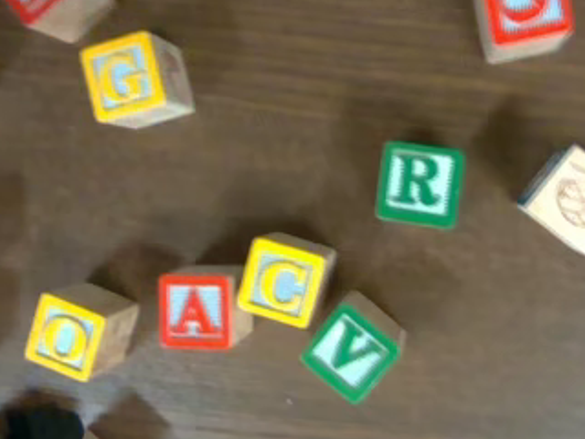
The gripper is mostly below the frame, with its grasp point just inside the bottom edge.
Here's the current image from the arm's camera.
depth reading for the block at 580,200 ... 22.1 centimetres
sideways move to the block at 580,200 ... 7.8 centimetres right
